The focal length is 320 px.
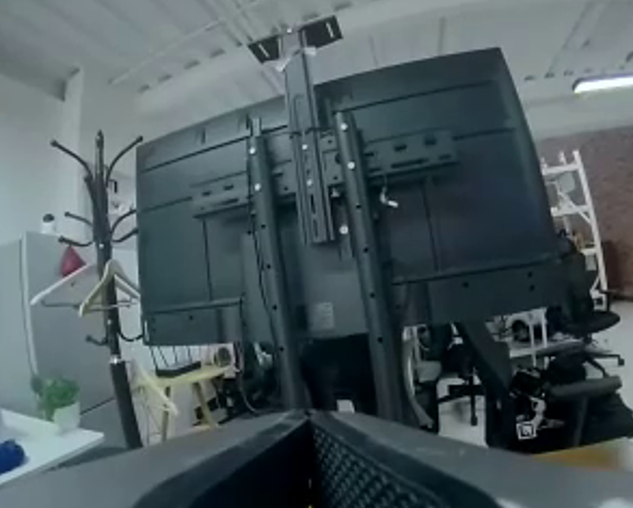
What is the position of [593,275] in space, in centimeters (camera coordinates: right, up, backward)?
(247.8, -18.5, -240.5)

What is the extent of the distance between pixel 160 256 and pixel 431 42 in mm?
2476

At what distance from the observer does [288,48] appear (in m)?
0.74

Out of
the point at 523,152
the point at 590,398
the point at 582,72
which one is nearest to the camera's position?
the point at 523,152

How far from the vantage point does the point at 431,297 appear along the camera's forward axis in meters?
0.67

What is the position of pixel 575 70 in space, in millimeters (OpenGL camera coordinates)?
(2692, 1920, -2602)

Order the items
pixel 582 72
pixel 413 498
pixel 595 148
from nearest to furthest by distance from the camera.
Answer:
pixel 413 498, pixel 582 72, pixel 595 148

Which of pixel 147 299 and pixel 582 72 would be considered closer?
pixel 147 299

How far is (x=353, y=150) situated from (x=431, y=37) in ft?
7.28

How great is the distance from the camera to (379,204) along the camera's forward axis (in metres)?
0.74

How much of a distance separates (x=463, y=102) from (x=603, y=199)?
4.13 m

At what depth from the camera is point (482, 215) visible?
67.0 centimetres

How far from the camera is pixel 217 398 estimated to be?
2.74 m

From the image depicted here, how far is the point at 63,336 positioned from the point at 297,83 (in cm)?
129.7

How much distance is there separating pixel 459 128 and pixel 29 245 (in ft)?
5.01

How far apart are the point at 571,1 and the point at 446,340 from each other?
2.51 meters

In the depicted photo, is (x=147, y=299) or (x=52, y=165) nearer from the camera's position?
(x=147, y=299)

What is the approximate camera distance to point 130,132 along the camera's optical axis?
86.14 inches

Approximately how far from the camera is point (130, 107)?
2.21 m

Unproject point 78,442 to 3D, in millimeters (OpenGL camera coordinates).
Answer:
(-660, -522, -704)

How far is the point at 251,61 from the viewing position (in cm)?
201.4

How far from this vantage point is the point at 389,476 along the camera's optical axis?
7.1cm
